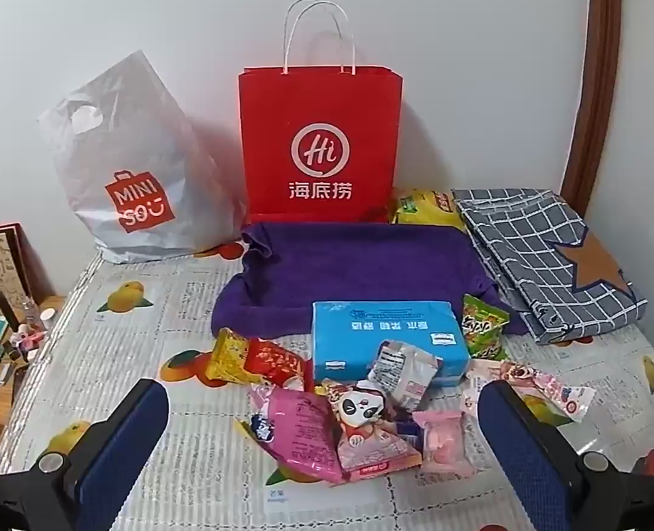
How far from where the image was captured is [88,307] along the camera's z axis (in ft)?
1.489

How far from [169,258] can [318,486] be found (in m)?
0.421

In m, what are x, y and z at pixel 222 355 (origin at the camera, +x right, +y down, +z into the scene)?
(-0.105, 0.090, 0.357)

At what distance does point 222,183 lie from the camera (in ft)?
1.865

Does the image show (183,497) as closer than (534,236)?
Yes

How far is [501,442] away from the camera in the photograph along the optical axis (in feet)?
0.282

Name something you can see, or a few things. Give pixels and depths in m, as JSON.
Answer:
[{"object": "yellow bag", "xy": [423, 208], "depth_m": 0.622}, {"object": "red paper bag", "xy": [321, 148], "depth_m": 0.525}, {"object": "folded checked cloth", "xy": [546, 251], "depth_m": 0.560}, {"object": "purple cloth tray", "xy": [359, 269], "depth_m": 0.542}, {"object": "grey Miniso plastic bag", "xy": [131, 178], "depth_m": 0.463}, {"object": "blue tissue pack", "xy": [350, 343], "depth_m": 0.350}]

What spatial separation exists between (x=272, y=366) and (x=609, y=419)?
1.294ft

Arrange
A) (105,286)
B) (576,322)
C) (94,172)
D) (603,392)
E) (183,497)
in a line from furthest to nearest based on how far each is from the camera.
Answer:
(105,286) > (94,172) > (576,322) > (603,392) > (183,497)

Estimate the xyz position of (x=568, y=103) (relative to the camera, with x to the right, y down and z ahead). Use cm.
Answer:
(51.7, -35.2, 61.9)

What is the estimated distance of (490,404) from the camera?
3.77 inches

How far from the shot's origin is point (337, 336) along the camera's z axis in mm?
357

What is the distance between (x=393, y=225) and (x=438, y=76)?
0.956 ft

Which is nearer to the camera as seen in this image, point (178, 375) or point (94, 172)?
point (178, 375)

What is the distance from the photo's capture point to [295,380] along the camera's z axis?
0.332m

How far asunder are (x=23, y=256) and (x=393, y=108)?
0.866m

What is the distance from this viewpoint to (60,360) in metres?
0.371

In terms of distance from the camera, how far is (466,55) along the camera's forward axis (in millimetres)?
564
